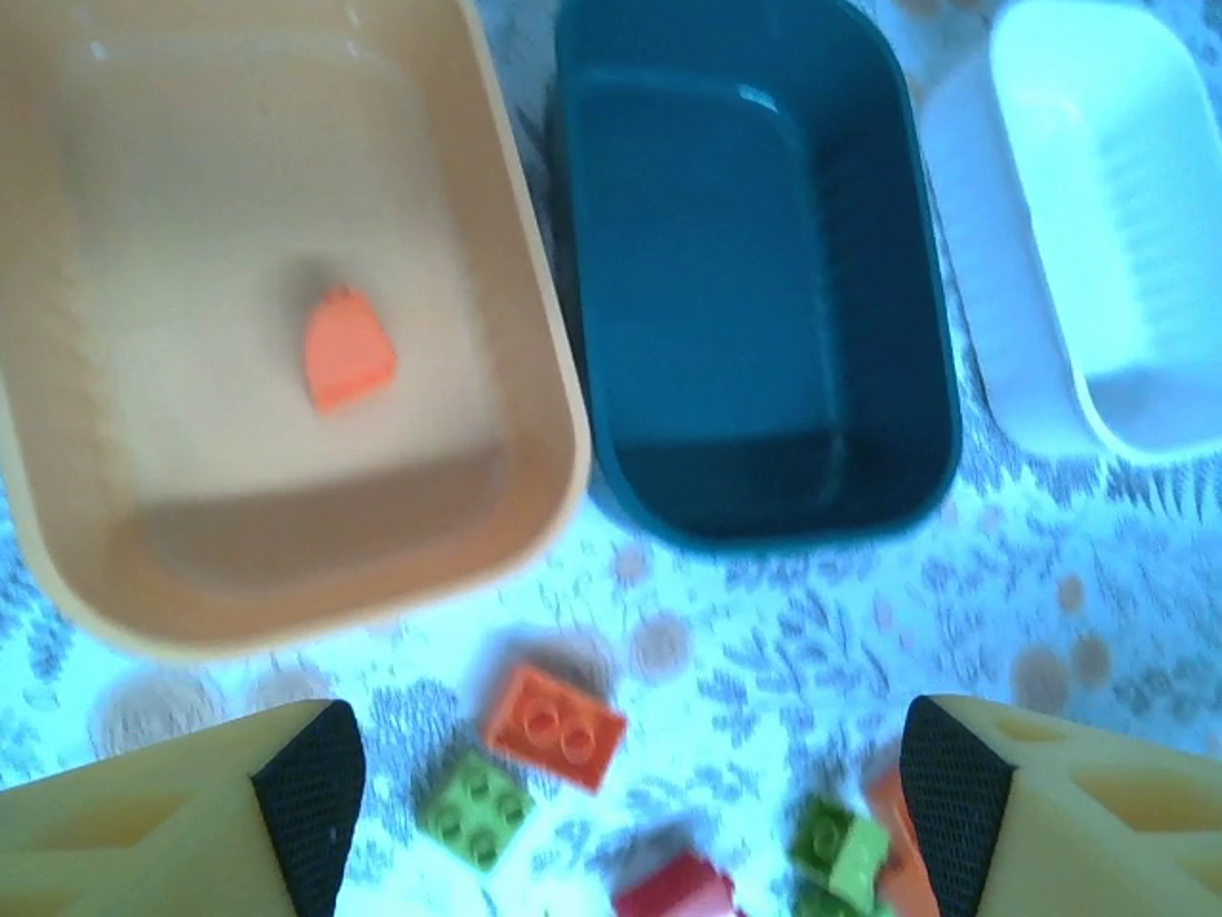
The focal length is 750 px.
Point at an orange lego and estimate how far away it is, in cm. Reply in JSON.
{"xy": [545, 725], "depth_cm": 27.9}
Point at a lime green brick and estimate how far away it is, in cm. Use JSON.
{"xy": [472, 816], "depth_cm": 26.5}
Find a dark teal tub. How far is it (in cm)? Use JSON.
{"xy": [753, 287], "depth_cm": 36.1}
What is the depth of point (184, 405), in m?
0.267
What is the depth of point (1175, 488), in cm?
45.2
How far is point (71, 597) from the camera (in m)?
0.197
